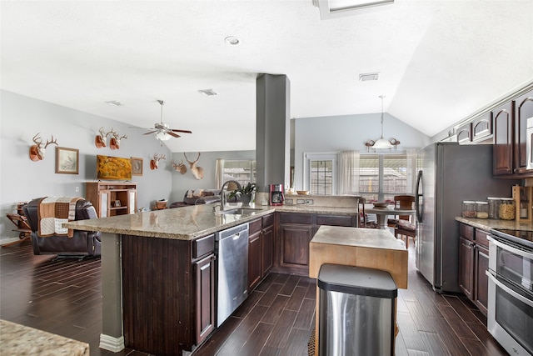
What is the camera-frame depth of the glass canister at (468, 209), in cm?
289.3
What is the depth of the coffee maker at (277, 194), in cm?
382.8
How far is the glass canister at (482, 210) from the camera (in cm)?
283.0
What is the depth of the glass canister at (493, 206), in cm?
281.6
